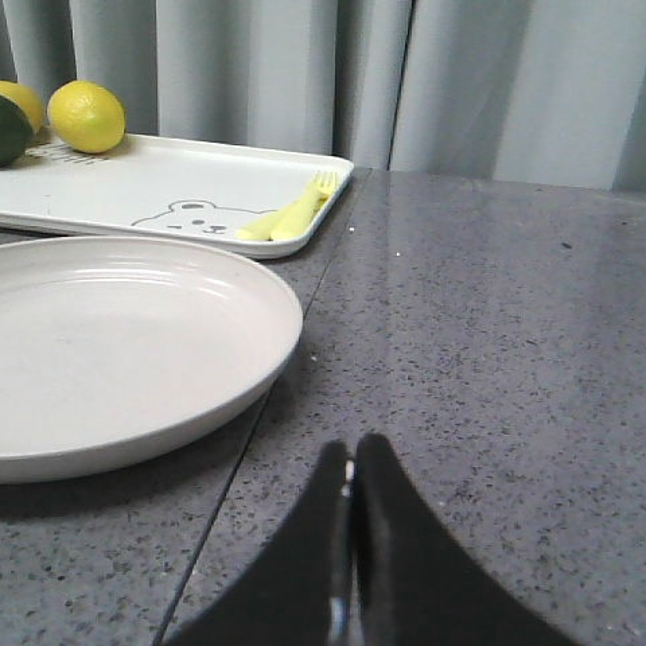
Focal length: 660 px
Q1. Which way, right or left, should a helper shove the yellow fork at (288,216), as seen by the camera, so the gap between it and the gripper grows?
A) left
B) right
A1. A) left

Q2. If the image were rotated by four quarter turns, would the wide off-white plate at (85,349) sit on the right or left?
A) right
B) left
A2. B) left

